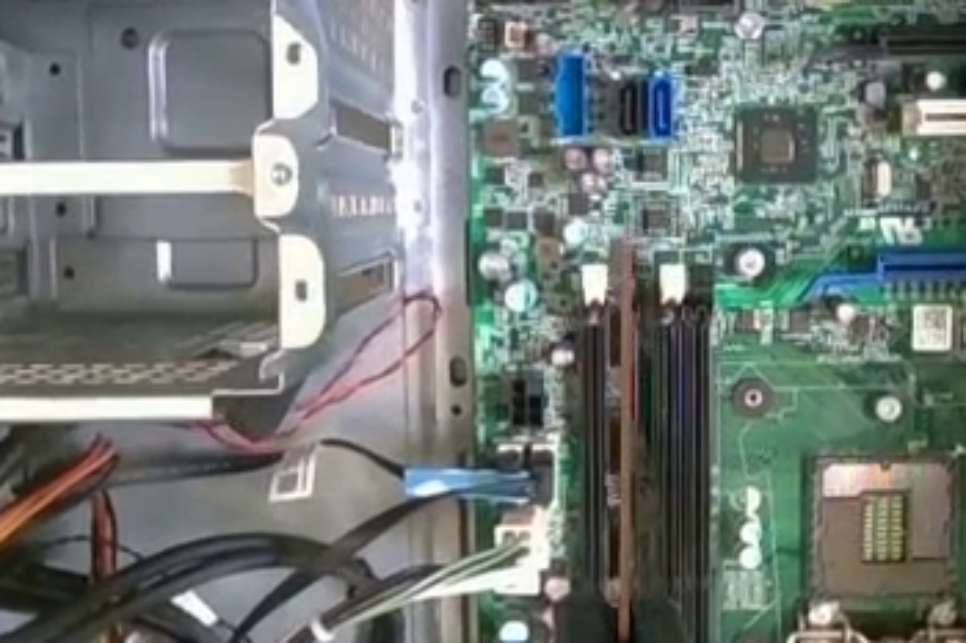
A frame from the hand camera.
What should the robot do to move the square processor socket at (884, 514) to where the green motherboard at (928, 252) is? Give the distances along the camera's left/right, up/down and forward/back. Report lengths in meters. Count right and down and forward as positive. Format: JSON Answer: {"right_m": 0.01, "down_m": -0.08, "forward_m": -0.01}
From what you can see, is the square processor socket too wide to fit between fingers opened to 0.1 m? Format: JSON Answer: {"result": false}
